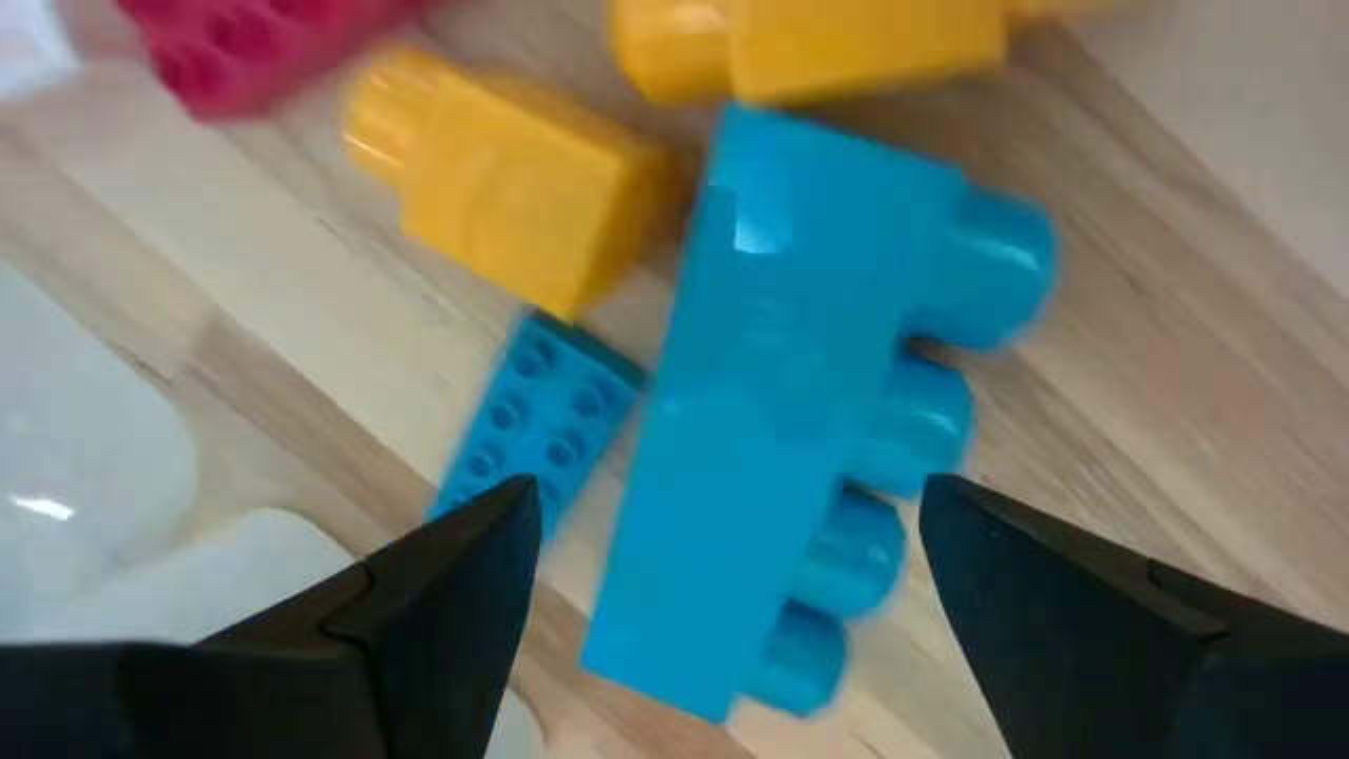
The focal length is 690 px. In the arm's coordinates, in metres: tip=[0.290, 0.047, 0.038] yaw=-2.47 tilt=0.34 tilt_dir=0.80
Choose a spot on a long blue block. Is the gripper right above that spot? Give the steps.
Long blue block: at (802, 424)
Where the gripper would land: (767, 453)
Offset right in the image ≈ 0.006 m
Offset up in the image ≈ 0.007 m
Image right, in the arm's axes = (cos(yaw), sin(yaw)) = (cos(-2.47), sin(-2.47)) = (-0.783, -0.622)
Image up, in the arm's axes = (-sin(yaw), cos(yaw)) = (0.622, -0.783)
Move = offset right × image right + offset up × image up = 0.006 × (-0.783, -0.622) + 0.007 × (0.622, -0.783) = (0.000, -0.009) m
Target = tip + move = (0.290, 0.047) + (0.000, -0.009) = (0.290, 0.038) m
Distance to move = √(0.000² + (-0.009)²) = 0.009 m
Lined up (within 0.02 m)? 0.009 < 0.02, so yes
